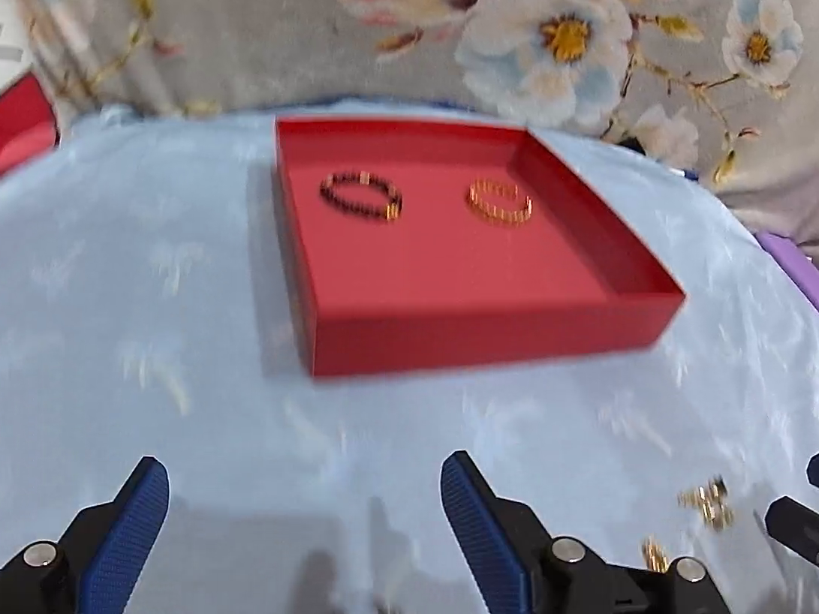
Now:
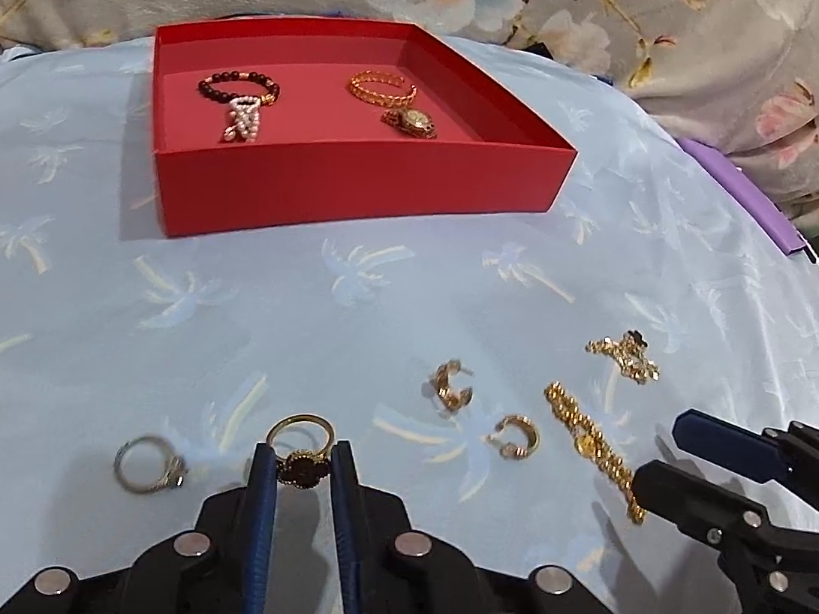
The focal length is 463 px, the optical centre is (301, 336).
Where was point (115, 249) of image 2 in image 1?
[260, 388]
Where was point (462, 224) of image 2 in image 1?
[580, 372]
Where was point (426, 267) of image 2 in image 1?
[552, 424]
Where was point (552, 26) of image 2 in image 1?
[646, 121]
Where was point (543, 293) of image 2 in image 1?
[647, 445]
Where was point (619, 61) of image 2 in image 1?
[706, 155]
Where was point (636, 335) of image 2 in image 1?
[718, 480]
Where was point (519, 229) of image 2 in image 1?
[628, 372]
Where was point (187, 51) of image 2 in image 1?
[305, 146]
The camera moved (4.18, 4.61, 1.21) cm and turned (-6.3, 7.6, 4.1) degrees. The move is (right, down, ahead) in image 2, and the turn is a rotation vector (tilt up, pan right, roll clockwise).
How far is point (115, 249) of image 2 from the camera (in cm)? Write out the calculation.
Same point in image 1: (260, 388)
Lens distortion: too large to triangulate
Estimated depth ≈ 20.7 cm
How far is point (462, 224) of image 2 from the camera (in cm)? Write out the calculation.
Same point in image 1: (580, 372)
Lens distortion: too large to triangulate
Estimated depth ≈ 24.4 cm
